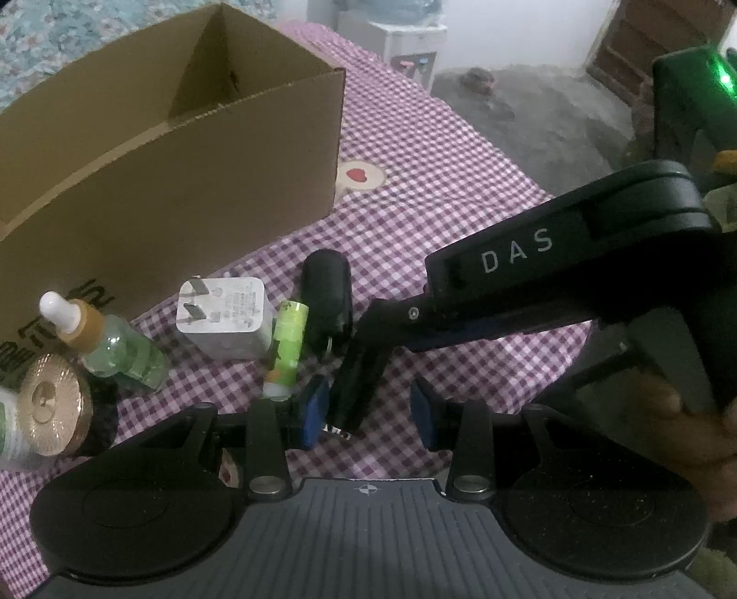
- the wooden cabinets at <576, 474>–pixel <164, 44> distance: Wooden cabinets not visible
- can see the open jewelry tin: No
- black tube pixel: <357, 392>
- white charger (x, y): <226, 317>
